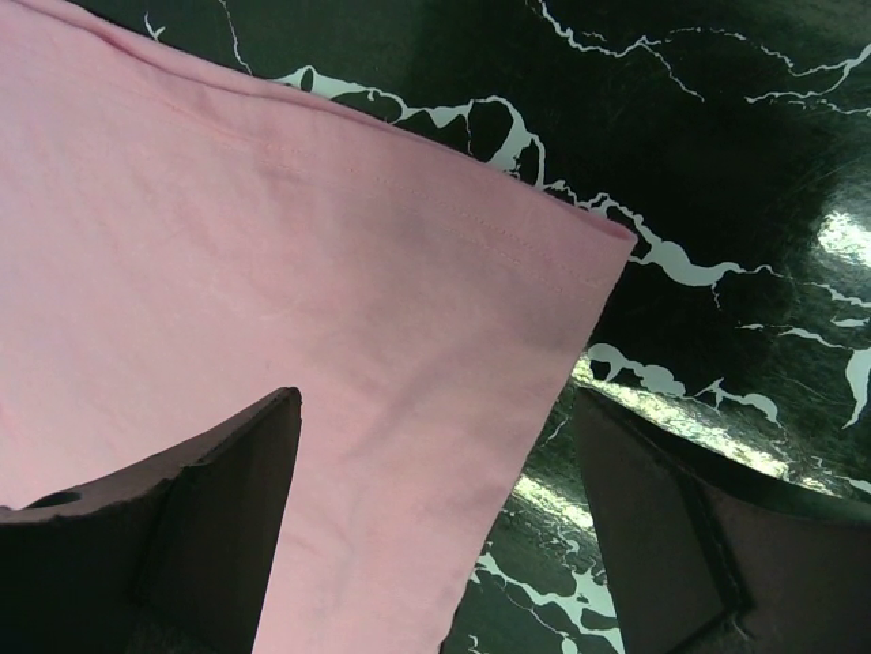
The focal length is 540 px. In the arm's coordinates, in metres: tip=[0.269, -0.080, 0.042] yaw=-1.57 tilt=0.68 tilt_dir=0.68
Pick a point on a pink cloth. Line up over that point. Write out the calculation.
Pink cloth: at (222, 237)
Where the gripper would land: (477, 363)
Error right in the image ≈ -0.105 m
Error up in the image ≈ 0.034 m
Image right, in the arm's axes = (cos(yaw), sin(yaw)) = (cos(-1.57), sin(-1.57)) = (0.001, -1.000)
Image up, in the arm's axes = (-sin(yaw), cos(yaw)) = (1.000, 0.001)
Move = error right · image right + error up · image up = -0.105 · (0.001, -1.000) + 0.034 · (1.000, 0.001) = (0.034, 0.105) m
Goal = tip + move = (0.269, -0.080) + (0.034, 0.105) = (0.303, 0.025) m
Distance to move = √(0.034² + 0.105²) = 0.110 m
Lined up before moving (within 0.02 m)? 0.110 ≥ 0.02, so no
